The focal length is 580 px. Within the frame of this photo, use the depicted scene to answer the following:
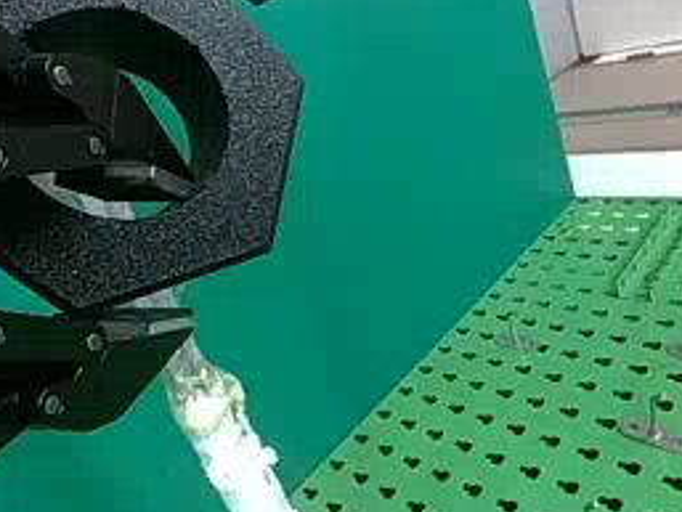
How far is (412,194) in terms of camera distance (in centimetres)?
88.1

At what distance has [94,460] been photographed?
63.9 centimetres

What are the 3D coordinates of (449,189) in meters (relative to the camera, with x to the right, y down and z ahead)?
(0.181, -0.110, 0.932)

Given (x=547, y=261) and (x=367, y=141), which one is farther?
(x=547, y=261)

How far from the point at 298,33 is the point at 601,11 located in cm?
238.7

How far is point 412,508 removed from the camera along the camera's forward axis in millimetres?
690

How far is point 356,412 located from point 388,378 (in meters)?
0.073

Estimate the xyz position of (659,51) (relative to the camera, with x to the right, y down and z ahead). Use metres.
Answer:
(1.401, -0.907, 2.338)

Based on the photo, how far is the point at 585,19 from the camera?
2.616 m

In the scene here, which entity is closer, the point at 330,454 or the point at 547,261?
the point at 330,454

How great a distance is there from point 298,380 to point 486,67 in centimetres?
61.1

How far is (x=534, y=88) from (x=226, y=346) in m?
0.751

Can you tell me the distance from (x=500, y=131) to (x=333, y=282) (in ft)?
1.458

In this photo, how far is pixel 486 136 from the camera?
3.222 feet

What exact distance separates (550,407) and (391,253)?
0.315 metres

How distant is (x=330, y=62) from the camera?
2.512 feet

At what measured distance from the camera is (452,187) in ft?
3.067

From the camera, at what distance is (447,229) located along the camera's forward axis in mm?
932

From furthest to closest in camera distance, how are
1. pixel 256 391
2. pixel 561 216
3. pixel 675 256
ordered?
pixel 561 216 > pixel 675 256 > pixel 256 391

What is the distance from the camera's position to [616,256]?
941 millimetres

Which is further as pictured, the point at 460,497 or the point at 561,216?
the point at 561,216

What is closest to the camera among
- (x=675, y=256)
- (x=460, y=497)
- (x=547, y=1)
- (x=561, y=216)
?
(x=460, y=497)

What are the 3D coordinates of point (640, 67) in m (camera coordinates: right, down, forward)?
(1.215, -0.770, 2.167)
